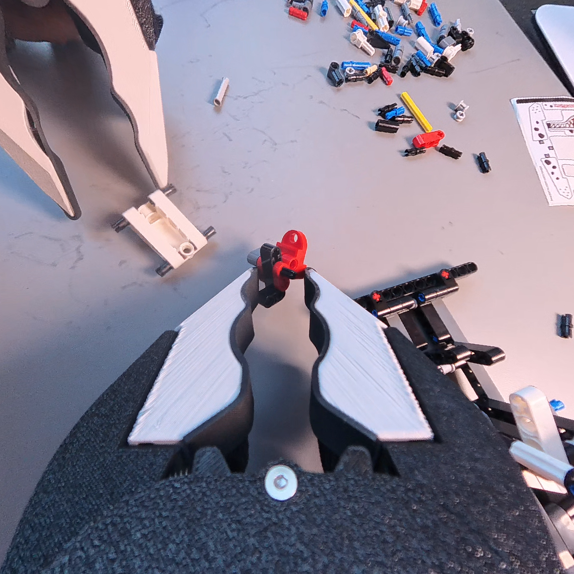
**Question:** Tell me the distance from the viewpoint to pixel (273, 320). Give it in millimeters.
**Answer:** Depth: 161 millimeters.

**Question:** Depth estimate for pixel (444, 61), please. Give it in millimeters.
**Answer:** 248 millimeters, roughly.

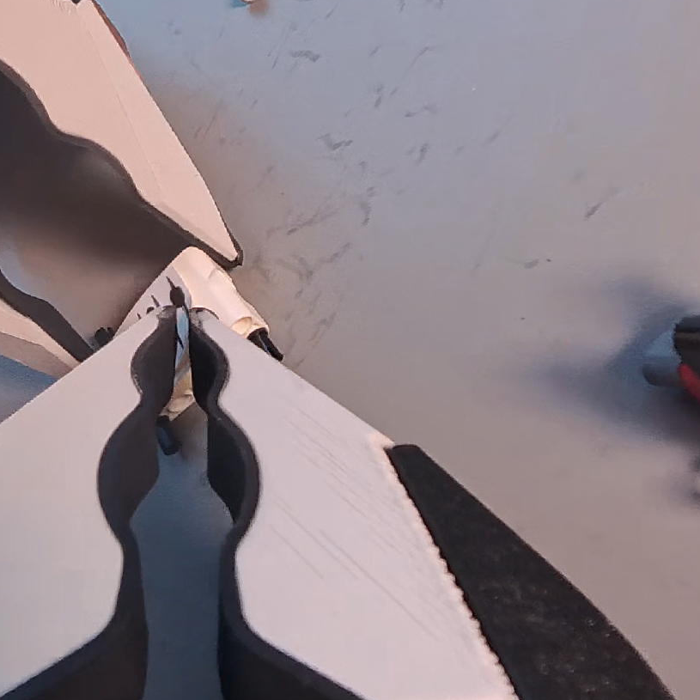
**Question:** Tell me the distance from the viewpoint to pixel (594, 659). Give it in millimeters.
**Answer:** Depth: 75 millimeters.

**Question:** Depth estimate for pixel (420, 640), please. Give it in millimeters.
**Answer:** 72 millimeters, roughly.

